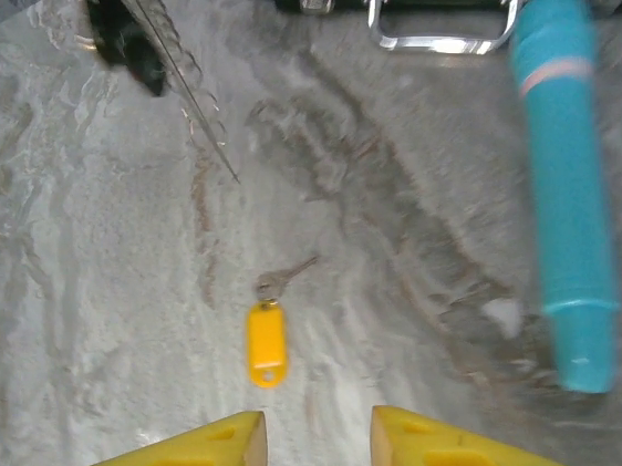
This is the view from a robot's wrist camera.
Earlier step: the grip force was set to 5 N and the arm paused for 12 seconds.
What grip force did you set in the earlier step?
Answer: 5 N
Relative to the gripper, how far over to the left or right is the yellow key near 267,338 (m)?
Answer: left by 0.027
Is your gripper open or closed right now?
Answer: It is open.
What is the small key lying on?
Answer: The key is lying on a grey, marbled surface.
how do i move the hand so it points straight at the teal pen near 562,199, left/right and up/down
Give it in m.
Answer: right by 0.124 / up by 0.010
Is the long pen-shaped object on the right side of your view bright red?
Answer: No, the long pen-shaped object on the right is teal, not red.
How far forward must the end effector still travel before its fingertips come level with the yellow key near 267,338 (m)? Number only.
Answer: 0.129
